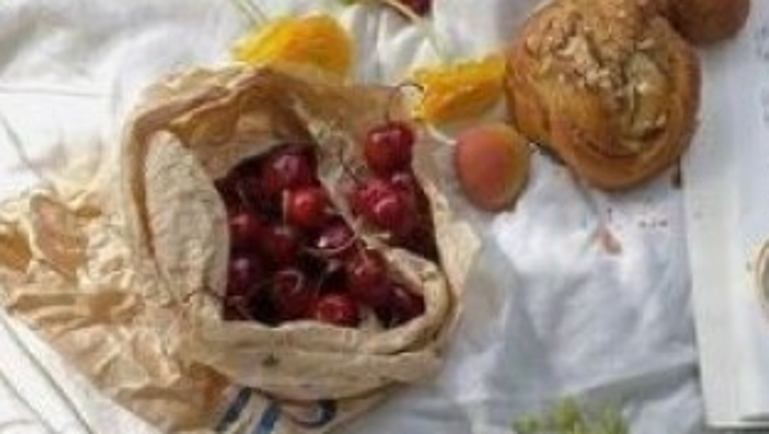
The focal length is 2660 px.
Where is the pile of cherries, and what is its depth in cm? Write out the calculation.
Position in the image: (321, 237)
Opposite edges: (227, 272), (427, 198)
Apparent span = sqrt((427 - 227)**2 + (272 - 198)**2) = 213 px
Real span ~ 10.1 cm
Distance = focal length * real span / apparent span = 2660 * 10.1 / 213 = 126.1 cm
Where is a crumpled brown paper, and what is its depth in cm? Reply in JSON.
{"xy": [176, 255], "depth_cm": 122.1}
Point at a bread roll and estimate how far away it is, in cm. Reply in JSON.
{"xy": [605, 85], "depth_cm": 126.0}
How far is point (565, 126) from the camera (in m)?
1.27
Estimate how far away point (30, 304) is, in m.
1.25
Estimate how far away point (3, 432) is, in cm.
126.2
